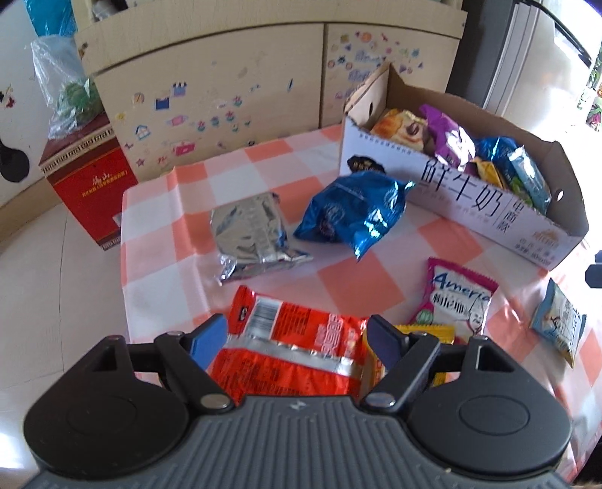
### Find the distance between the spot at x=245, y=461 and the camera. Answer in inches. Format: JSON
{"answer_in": 1.6}

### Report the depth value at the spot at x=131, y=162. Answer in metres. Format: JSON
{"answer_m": 0.294}

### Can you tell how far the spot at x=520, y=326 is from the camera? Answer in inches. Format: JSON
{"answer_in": 7.6}

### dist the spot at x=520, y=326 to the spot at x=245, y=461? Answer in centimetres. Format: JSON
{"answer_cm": 26.7}

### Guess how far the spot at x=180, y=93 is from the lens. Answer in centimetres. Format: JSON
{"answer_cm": 25.5}

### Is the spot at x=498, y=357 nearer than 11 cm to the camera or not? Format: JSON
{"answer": true}

